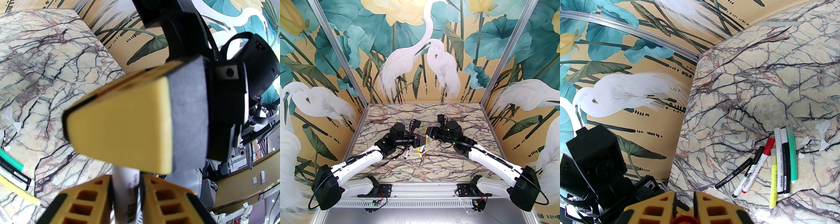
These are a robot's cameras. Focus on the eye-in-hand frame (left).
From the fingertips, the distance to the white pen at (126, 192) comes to 2.0 cm.
